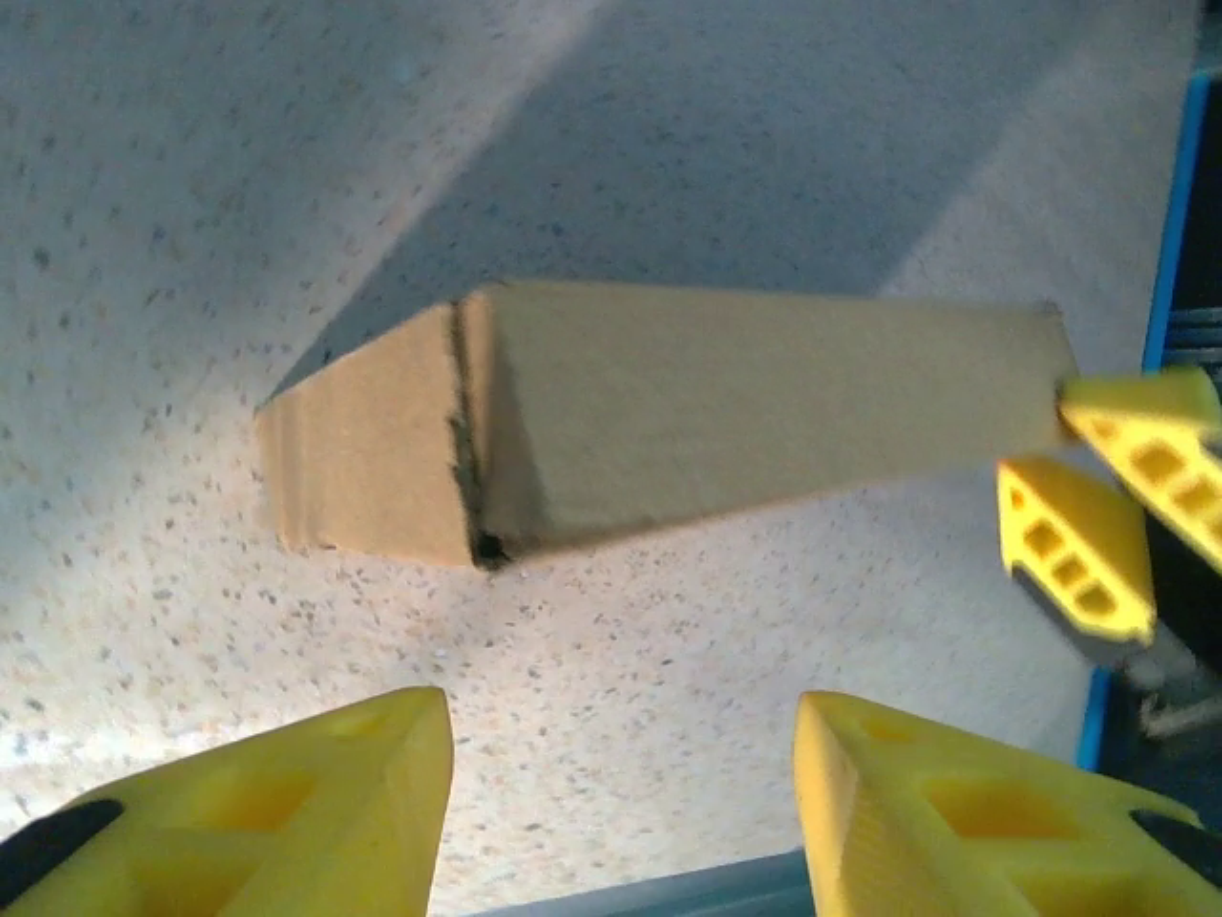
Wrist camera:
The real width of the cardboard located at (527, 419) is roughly 3.8 cm.
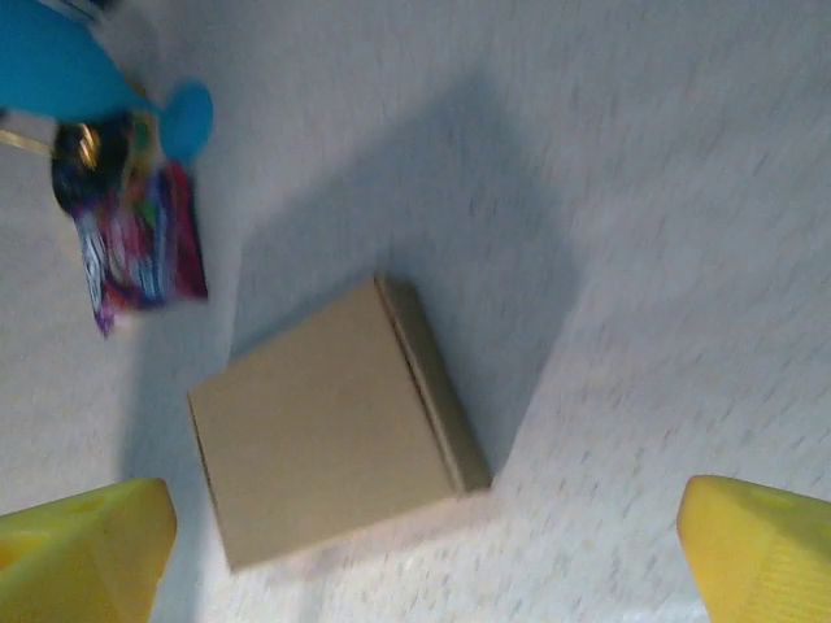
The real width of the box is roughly 13.3 cm.
